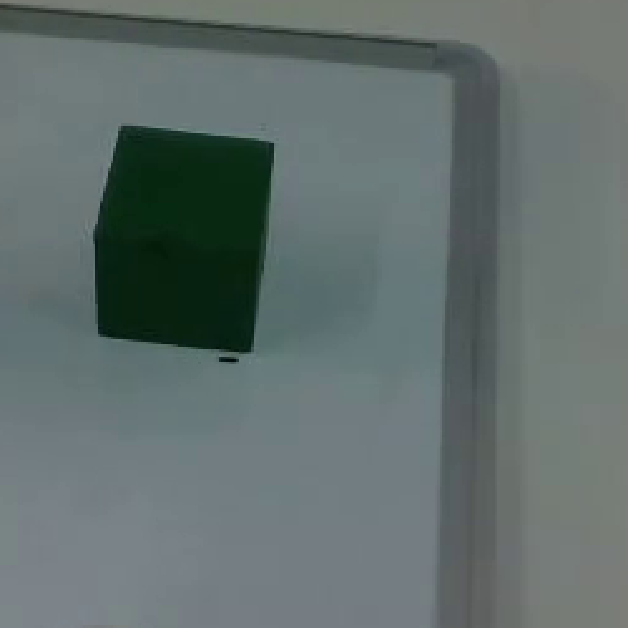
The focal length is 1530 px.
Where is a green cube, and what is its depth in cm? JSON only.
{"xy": [182, 227], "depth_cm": 44.8}
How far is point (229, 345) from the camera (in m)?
0.479
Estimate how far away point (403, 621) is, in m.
0.418
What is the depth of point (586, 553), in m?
0.435
